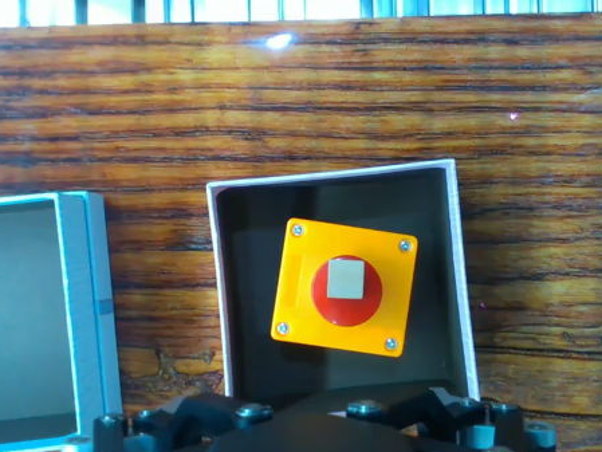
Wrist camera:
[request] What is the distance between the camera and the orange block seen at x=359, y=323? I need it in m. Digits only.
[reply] 0.336
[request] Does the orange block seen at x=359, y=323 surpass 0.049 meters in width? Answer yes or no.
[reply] yes
